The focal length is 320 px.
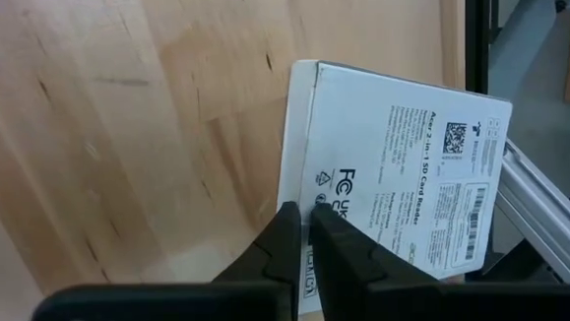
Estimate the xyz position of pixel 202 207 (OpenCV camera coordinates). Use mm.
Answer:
(-24, 13, 91)

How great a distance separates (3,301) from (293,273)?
63 millimetres

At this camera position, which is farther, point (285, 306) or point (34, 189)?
point (34, 189)

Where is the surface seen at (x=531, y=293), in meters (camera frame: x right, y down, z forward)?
(0.027, 0.015, 0.035)

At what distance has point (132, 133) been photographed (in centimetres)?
7.6

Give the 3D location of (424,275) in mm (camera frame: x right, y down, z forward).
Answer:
(27, 22, 61)

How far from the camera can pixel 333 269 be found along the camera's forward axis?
75 millimetres

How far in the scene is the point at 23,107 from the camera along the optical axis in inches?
2.48

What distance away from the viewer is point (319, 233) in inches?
3.42

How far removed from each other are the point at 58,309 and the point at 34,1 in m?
0.059

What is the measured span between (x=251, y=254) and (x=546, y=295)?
0.049m

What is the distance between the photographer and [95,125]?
2.79 inches

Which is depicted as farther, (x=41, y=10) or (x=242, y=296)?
(x=41, y=10)

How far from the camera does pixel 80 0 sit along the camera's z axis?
64mm

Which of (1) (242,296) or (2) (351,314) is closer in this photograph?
(1) (242,296)

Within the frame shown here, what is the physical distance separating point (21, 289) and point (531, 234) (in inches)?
8.48

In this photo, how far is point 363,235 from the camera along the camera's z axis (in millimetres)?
79

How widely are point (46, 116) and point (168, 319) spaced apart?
0.181 ft

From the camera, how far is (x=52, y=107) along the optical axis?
0.216 ft

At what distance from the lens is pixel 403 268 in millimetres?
64
